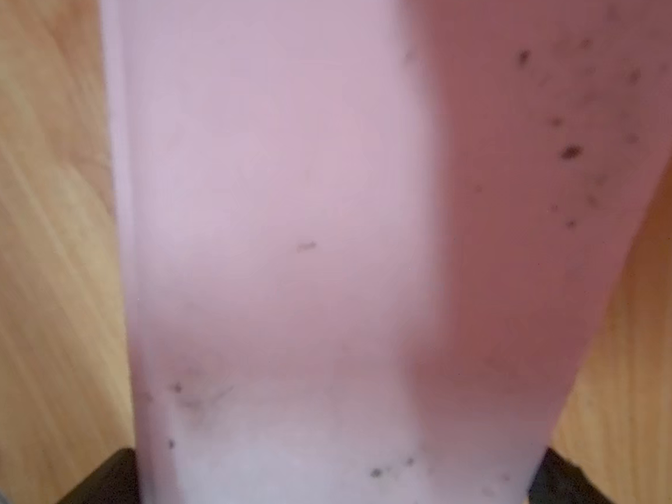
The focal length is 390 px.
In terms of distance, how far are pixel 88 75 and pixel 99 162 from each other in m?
0.017

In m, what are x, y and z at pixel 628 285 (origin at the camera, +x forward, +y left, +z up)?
(0.103, -0.076, -0.008)

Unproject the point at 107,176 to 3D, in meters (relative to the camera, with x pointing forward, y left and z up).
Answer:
(0.091, 0.054, 0.017)

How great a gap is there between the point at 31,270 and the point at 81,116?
4.1cm

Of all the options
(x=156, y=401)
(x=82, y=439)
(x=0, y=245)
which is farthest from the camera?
(x=82, y=439)

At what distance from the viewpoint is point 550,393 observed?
77mm

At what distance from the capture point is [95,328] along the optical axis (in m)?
0.106

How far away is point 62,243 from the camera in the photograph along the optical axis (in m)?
0.097

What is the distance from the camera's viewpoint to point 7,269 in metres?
0.099

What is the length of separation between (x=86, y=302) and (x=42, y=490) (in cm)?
7.1

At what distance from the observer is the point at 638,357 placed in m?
0.112

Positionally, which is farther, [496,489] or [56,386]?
[56,386]

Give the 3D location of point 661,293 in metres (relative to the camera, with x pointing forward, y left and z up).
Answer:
(0.104, -0.086, -0.010)

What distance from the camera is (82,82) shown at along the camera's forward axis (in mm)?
83

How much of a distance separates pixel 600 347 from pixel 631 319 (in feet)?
0.034

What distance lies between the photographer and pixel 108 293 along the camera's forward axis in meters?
0.102

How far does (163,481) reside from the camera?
0.270ft

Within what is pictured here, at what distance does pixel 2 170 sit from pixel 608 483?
0.194 meters

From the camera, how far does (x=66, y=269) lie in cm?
10.0

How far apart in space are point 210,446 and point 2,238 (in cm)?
7.2

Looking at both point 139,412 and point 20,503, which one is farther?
point 20,503

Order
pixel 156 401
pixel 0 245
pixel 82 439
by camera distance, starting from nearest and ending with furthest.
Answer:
1. pixel 156 401
2. pixel 0 245
3. pixel 82 439

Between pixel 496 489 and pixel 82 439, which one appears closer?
pixel 496 489
